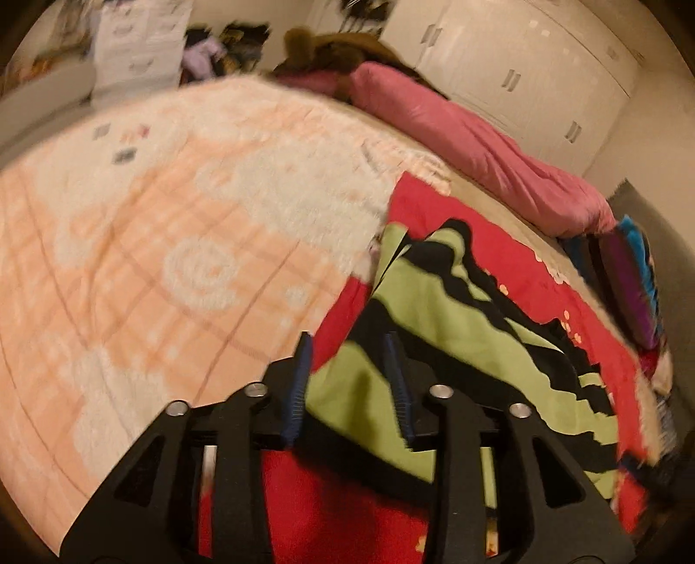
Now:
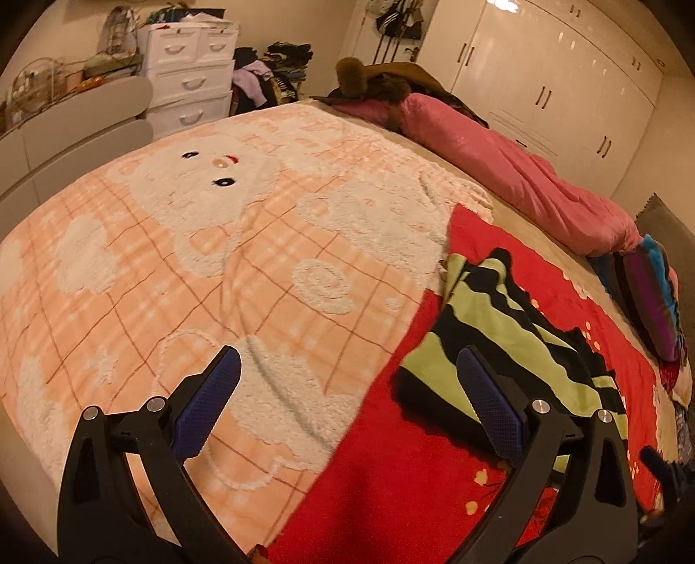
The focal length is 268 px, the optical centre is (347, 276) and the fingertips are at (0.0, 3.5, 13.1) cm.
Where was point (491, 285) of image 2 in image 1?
[444, 266]
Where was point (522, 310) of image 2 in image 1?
[490, 300]
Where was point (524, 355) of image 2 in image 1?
[498, 365]
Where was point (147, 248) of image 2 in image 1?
[32, 239]
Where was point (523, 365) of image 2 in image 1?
[497, 380]
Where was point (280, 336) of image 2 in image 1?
[135, 345]
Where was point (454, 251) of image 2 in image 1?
[392, 221]
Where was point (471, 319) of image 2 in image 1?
[411, 316]
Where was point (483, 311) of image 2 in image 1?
[430, 304]
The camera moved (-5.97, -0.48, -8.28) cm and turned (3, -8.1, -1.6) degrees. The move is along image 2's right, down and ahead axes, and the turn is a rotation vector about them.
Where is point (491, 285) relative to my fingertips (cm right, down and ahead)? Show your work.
Same point in image 1: (444, 266)
Lens distortion: too large to triangulate
Depth ≈ 26.5 cm
Right of the camera ≈ 15.9 cm
Down from the camera ≈ 0.9 cm
Offset = (right, down, depth) − fingertips = (15.9, 0.9, 26.5) − (0.0, 3.5, 13.1) = (15.9, -2.6, 13.4) cm
Would closing now pinch that exact spot? no
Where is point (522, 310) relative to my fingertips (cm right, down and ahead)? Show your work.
Same point in image 1: (490, 300)
Lens distortion: too large to triangulate
Depth ≈ 26.8 cm
Right of the camera ≈ 20.9 cm
Down from the camera ≈ 4.0 cm
Offset = (right, down, depth) − fingertips = (20.9, 4.0, 26.8) − (0.0, 3.5, 13.1) = (20.9, 0.5, 13.7) cm
Would closing now pinch that exact spot? no
